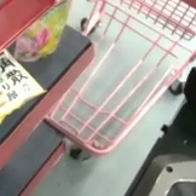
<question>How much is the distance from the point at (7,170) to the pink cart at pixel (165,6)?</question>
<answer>618 millimeters</answer>
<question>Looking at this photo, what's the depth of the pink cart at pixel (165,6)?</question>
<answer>879 millimeters</answer>
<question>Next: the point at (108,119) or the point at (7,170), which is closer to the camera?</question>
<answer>the point at (7,170)</answer>
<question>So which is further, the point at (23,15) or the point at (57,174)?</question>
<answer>the point at (57,174)</answer>
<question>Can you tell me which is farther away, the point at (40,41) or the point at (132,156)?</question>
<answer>the point at (132,156)</answer>
